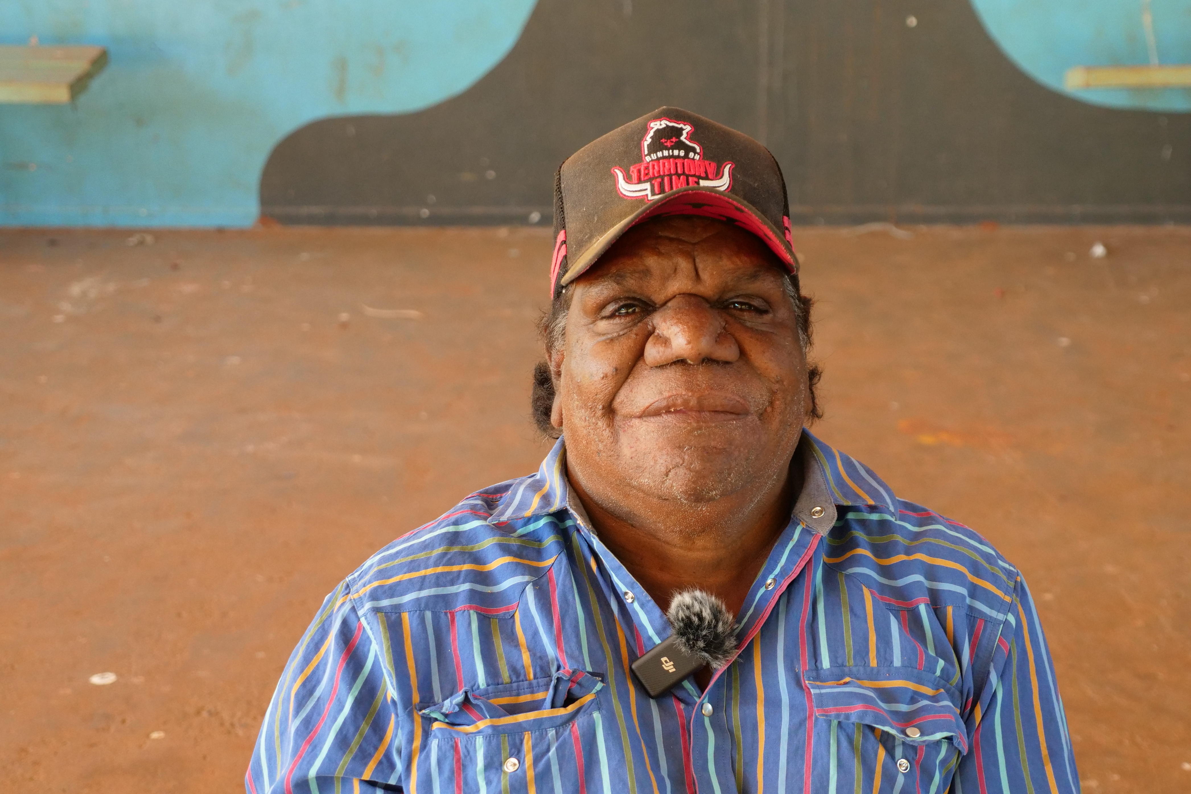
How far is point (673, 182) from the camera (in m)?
1.560
